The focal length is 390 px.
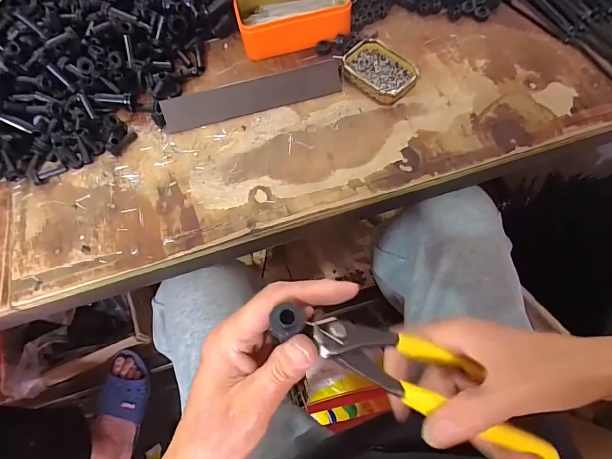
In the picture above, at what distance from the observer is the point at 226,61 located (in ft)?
1.693

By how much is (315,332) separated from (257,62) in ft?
1.366

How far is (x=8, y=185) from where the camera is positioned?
45.8 cm

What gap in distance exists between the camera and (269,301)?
0.717 feet

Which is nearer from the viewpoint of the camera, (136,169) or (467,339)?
(467,339)

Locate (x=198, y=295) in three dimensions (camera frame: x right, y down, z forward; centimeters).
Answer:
(-12.3, 7.5, 43.9)

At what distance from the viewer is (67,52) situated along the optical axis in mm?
475

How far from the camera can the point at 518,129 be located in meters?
0.434

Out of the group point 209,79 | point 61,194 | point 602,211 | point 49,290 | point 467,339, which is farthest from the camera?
point 602,211

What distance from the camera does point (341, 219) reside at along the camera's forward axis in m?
1.081

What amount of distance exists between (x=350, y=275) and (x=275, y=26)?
0.765 meters

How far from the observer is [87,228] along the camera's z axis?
1.404 feet

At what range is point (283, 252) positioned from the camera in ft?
3.696

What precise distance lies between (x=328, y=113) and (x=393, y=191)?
0.427ft

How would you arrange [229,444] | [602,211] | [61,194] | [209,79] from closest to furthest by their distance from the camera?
[229,444]
[61,194]
[209,79]
[602,211]

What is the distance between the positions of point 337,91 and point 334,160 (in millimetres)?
98

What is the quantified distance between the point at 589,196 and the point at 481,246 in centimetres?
45.0

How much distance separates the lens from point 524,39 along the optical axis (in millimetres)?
481

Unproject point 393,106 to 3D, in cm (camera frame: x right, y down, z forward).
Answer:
(10.5, -14.8, 46.5)

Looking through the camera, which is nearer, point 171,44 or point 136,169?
point 136,169

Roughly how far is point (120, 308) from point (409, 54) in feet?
2.719

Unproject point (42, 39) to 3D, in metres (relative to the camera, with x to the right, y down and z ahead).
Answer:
(-0.319, -0.230, 0.468)

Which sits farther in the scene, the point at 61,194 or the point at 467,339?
the point at 61,194
